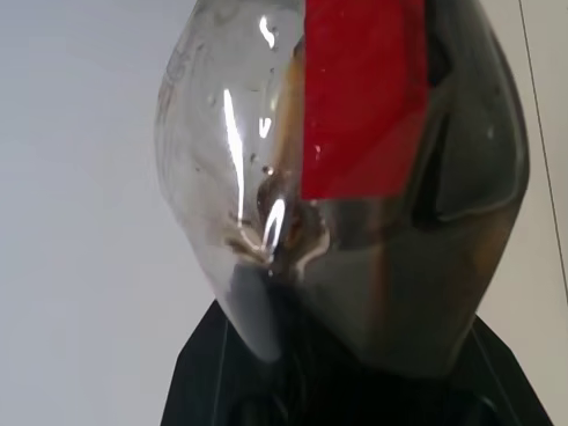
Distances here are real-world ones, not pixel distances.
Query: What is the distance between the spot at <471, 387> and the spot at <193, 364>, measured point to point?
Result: 1.6 in
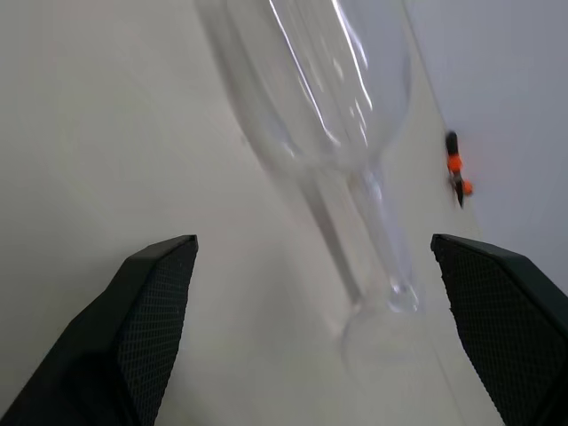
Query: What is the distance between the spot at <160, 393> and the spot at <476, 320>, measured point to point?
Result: 2.8 in
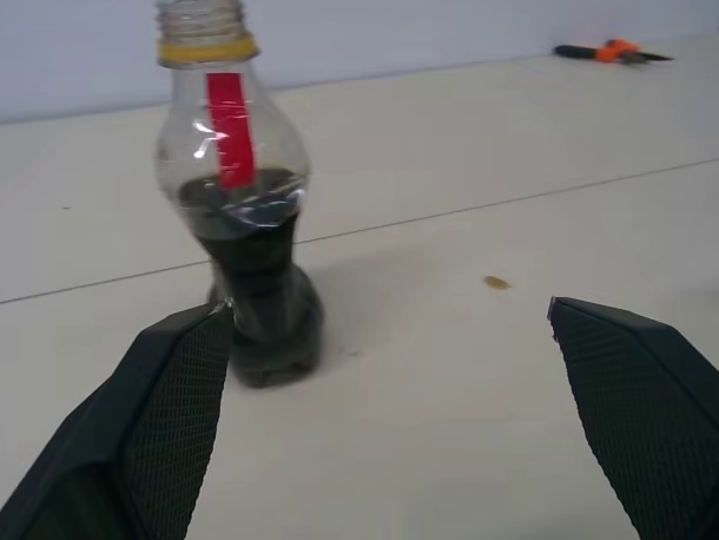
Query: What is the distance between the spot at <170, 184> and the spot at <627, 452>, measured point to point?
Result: 5.7 in
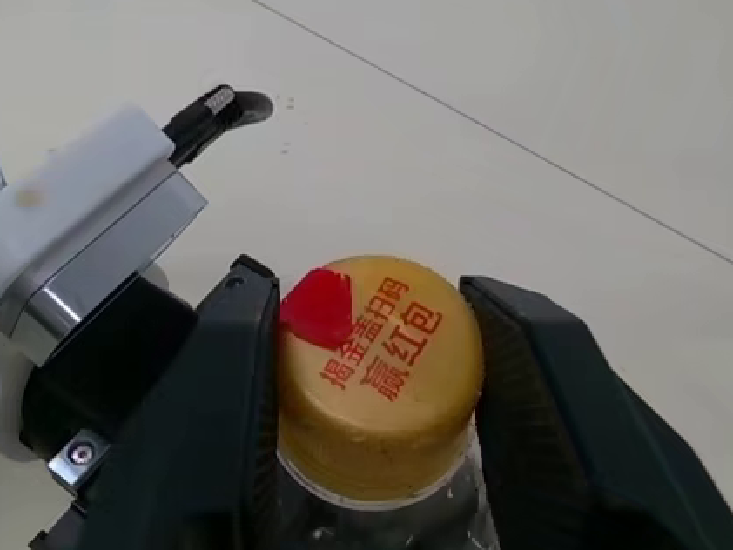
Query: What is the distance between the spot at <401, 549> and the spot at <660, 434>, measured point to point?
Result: 2.3 in
